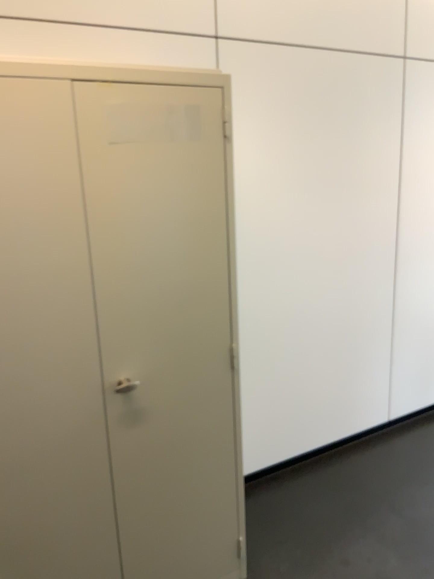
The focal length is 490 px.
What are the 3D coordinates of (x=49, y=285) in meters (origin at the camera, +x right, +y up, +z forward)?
(-0.47, -0.01, 1.39)

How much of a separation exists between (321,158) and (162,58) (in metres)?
0.92

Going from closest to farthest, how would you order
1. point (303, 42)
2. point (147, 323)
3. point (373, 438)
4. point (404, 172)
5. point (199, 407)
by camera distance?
point (147, 323), point (199, 407), point (303, 42), point (404, 172), point (373, 438)

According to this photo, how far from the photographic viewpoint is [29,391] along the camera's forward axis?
1.42 metres

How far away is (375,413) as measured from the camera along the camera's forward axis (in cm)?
297

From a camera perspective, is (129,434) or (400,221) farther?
(400,221)

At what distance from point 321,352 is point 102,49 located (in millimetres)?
1794

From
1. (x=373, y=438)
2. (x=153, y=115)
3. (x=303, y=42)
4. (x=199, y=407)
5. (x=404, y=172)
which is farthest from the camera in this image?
(x=373, y=438)

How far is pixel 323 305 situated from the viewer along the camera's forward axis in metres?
2.60

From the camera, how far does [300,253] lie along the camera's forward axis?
8.05 ft

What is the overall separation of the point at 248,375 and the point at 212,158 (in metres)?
1.22

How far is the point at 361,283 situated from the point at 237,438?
123cm

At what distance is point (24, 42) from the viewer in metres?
1.69

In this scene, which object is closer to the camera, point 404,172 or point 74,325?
point 74,325

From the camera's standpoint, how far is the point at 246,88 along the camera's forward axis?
2.14 metres

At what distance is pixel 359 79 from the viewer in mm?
2441

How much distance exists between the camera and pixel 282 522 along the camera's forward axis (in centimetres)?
226

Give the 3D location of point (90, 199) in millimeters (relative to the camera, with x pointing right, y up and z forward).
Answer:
(-360, 241, 1403)

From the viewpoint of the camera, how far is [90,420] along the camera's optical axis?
1.52m

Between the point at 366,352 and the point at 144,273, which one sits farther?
the point at 366,352

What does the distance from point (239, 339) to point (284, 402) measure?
496mm

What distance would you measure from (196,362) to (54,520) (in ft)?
2.16

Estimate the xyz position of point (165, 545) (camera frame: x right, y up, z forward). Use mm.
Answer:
(-182, -934, 1747)
